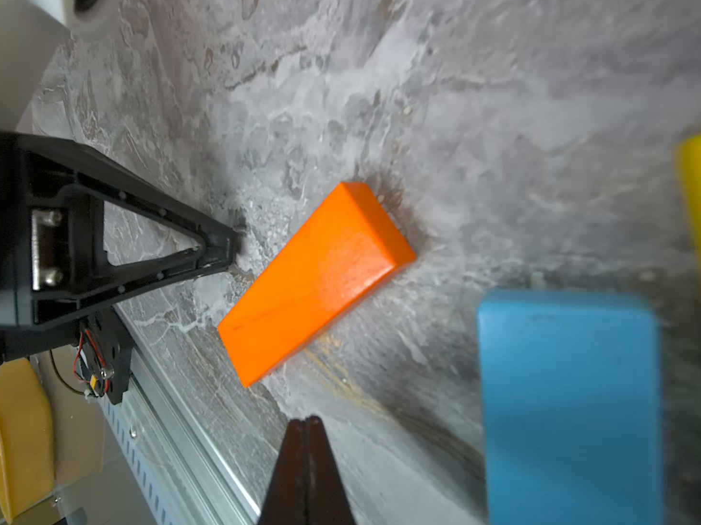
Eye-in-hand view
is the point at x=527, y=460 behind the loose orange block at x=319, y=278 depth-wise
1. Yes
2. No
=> 2
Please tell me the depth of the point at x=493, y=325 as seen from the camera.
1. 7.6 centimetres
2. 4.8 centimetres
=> 1
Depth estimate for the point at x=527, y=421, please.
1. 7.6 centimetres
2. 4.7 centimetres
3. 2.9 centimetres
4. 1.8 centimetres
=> 1
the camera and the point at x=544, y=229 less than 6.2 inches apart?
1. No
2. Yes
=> 2
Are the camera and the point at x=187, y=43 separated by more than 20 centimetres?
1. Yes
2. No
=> 2
